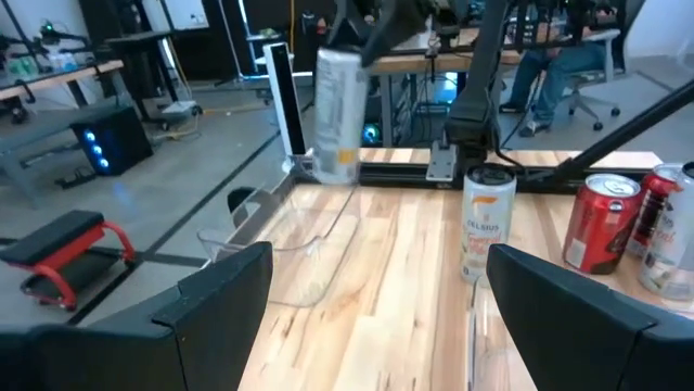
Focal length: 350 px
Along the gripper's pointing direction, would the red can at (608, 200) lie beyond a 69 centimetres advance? no
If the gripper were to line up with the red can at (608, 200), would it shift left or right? right
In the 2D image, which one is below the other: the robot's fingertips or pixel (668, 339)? pixel (668, 339)
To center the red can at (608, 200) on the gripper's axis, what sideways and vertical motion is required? right 28.6 centimetres, down 8.3 centimetres
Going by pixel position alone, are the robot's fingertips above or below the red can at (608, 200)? below
